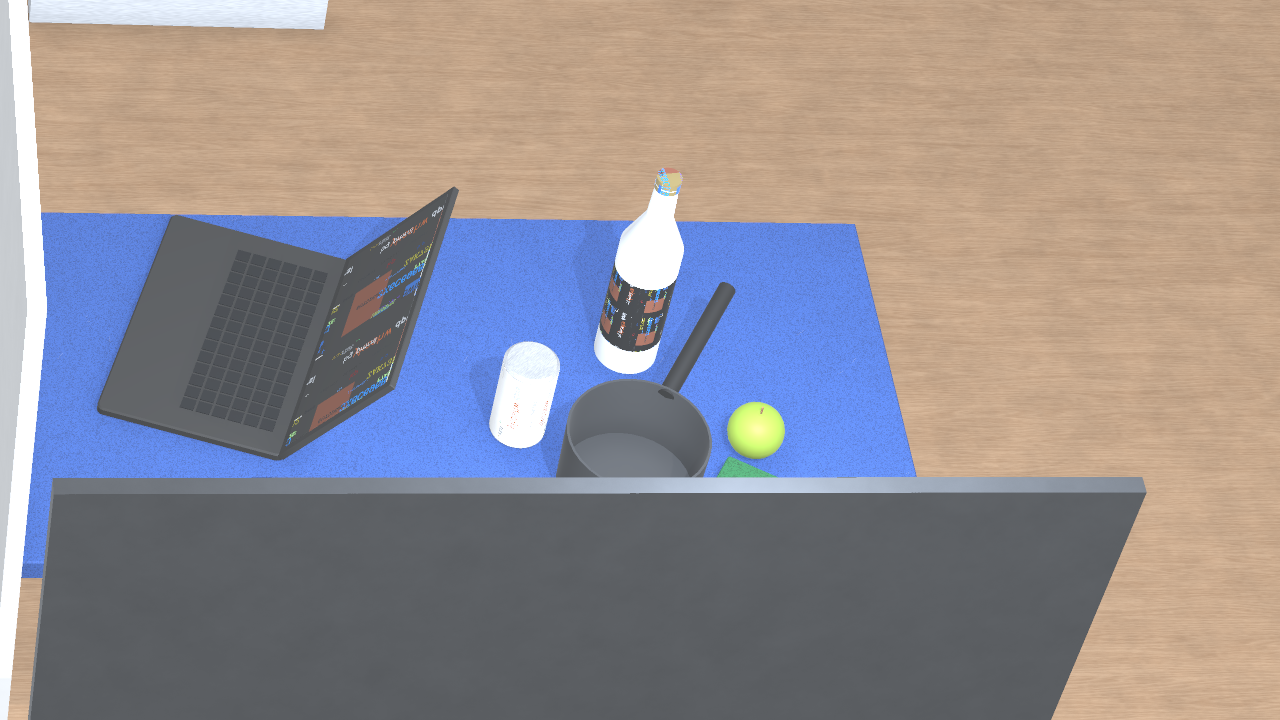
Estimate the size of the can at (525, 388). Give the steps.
True span ≈ 13.1 cm
Edges: (512, 446), (536, 342)
Span in pixels = sqrt((536 - 512)^2 + (446 - 342)^2) = 107 px
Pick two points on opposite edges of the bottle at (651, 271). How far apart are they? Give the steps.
True span ≈ 7.5 cm
Edges: (614, 262), (676, 278)
Span in pixels = sqrt((676 - 614)^2 + (278 - 262)^2) = 64 px
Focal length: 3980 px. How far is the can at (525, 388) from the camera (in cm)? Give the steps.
Depth = focal length * true span / span in pixels = 3980 * 13.1 / 107 = 487.3 cm
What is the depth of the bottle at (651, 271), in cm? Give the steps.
Depth = focal length * true span / span in pixels = 3980 * 7.5 / 64 = 466.4 cm
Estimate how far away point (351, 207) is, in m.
5.887
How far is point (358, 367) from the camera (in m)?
4.551
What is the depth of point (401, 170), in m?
5.955
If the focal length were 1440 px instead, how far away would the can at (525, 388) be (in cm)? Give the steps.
Depth = focal length * true span / span in pixels = 1440 * 13.1 / 107 = 176.3 cm
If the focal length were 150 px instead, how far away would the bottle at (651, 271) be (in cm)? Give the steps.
Depth = focal length * true span / span in pixels = 150 * 7.5 / 64 = 17.6 cm
